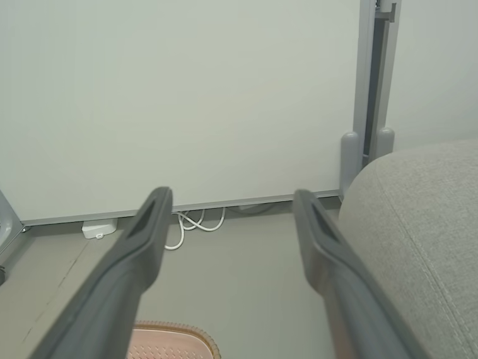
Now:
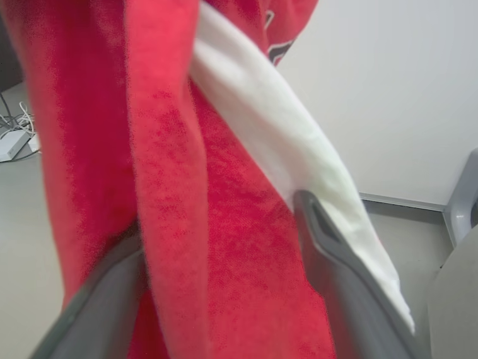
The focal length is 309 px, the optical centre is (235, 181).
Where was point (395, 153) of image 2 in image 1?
[284, 154]
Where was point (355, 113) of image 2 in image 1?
[240, 127]
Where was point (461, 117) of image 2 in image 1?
[324, 112]
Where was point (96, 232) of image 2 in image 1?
moved
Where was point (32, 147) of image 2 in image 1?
out of view
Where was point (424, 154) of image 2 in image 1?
[306, 149]
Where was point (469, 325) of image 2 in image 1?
hidden
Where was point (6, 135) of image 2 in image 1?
out of view
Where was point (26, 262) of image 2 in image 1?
out of view
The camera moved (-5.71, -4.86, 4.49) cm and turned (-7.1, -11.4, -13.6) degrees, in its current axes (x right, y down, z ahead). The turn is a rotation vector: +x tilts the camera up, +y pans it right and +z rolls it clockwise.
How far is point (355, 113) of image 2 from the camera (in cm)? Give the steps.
Same point in image 1: (240, 127)
Lens distortion: small
Corrected for the turn = (240, 127) rotated by (7.1, 11.4, 13.6) degrees = (321, 95)
Disparity in x = 321 - 355 = -34 px
Pixels from centre = 321 - 235 = 86 px
Depth = (focal length * move right - pixels from centre * move ahead) / disparity = (309 * (-5.71) - 86 * 4.49) / (-34) = (-1764.39 - 386.14) / (-34) = -2150.53 / (-34) = 63.3 cm
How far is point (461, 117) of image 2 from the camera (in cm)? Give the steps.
Same point in image 1: (324, 112)
Lens distortion: too large to triangulate
Depth ≈ 57.0 cm
